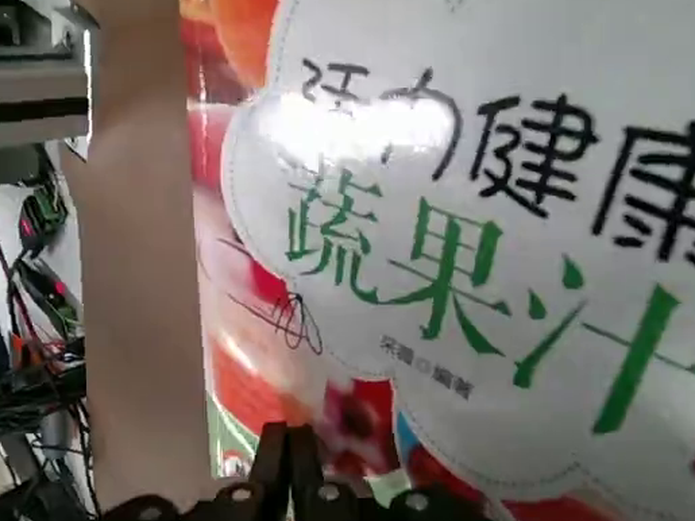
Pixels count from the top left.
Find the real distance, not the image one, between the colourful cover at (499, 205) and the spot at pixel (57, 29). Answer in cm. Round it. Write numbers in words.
twenty-eight centimetres
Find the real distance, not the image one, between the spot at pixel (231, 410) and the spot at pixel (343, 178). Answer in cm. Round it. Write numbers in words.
ten centimetres
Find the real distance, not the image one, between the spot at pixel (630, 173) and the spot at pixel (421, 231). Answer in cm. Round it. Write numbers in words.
four centimetres
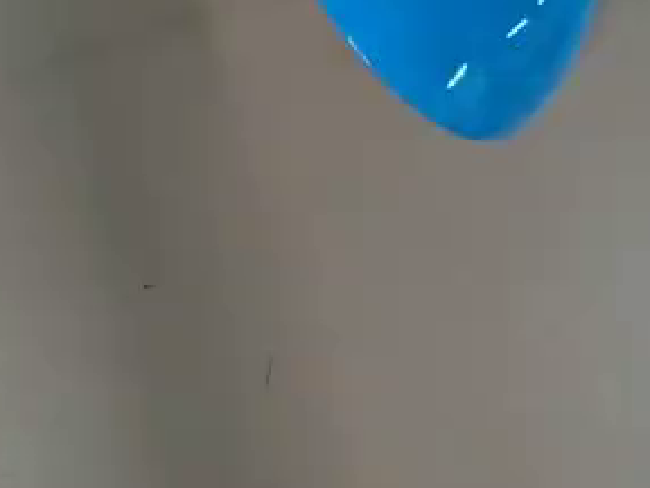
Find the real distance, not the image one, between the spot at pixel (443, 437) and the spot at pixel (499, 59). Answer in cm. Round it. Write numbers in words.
thirty-five centimetres
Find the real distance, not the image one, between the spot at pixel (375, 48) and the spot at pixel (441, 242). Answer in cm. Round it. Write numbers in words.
thirty-two centimetres
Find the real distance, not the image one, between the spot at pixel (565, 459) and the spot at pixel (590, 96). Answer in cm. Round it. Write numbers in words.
twenty-four centimetres
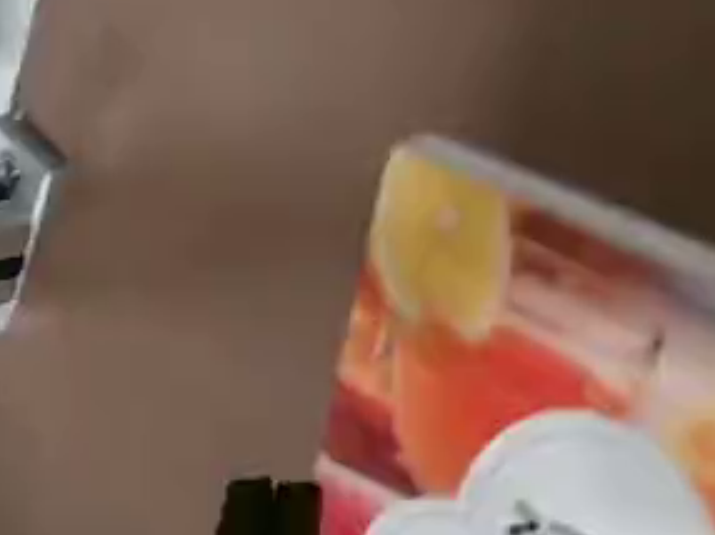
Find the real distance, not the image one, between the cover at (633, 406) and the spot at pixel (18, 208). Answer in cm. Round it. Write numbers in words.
twenty-four centimetres
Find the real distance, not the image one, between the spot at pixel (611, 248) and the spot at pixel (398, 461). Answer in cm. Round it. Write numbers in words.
six centimetres
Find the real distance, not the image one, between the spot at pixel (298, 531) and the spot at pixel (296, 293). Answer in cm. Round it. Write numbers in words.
fifteen centimetres
